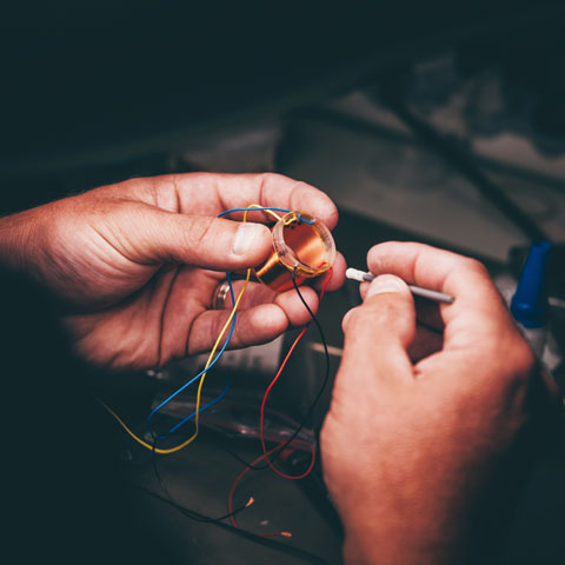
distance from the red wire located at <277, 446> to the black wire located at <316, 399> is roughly 0.9 inches
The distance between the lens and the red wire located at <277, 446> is 9.6 inches.
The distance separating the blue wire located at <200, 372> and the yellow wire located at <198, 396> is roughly 1.0 inches.
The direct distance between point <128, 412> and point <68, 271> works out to 2.4 inches.
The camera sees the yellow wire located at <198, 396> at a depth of 9.8 inches.
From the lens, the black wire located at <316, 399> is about 9.8 inches away.
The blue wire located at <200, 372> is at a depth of 10.7 inches.
